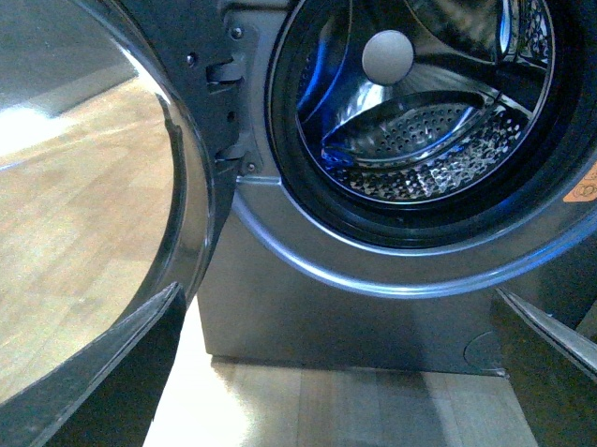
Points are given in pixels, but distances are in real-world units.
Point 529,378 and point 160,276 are thirty-four centimetres apart.
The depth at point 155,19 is twenty-six centimetres.
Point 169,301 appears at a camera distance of nine centimetres.
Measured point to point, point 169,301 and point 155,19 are twenty-five centimetres apart.
